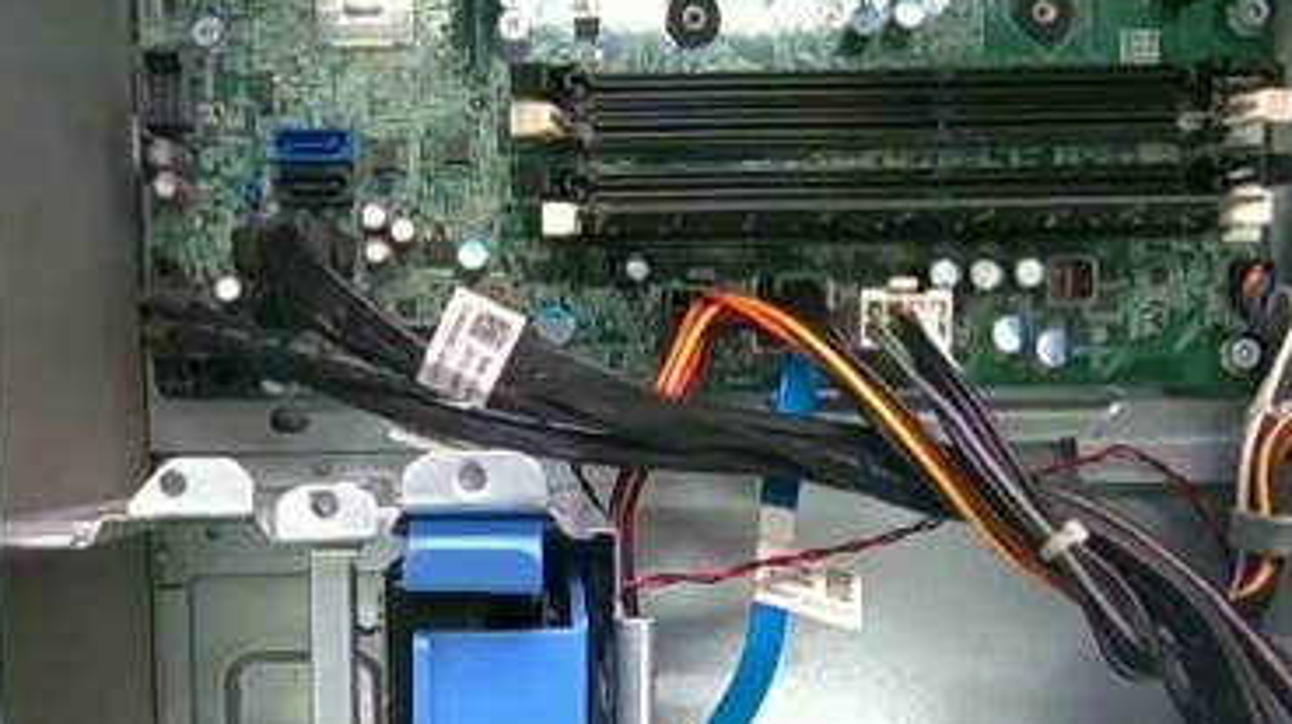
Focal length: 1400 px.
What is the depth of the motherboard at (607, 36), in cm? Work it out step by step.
Actual size: about 24.7 cm
Edge pixels: (141, 36), (1276, 36)
Size in pixels = 1276 - 141 = 1135 px
Distance from the camera = focal length * actual size / size in pixels = 1400 * 24.7 / 1135 = 30.5 cm
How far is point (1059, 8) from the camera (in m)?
0.299
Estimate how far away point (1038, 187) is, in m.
0.293
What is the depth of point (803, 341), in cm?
26.3
